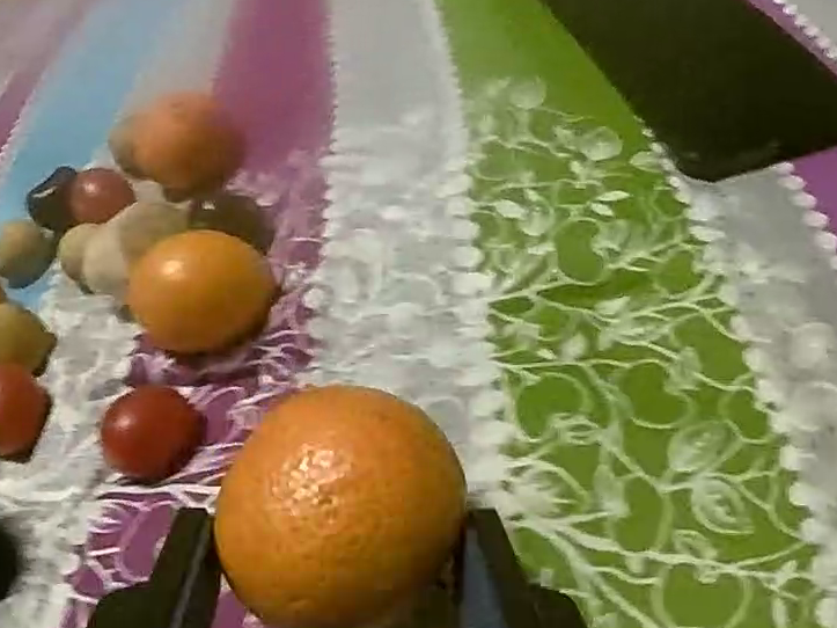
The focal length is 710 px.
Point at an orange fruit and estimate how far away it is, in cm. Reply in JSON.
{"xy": [339, 512], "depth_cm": 10.2}
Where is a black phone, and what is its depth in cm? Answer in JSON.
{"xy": [719, 82], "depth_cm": 19.9}
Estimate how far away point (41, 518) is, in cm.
18.8
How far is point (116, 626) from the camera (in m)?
0.09
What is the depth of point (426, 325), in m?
0.19
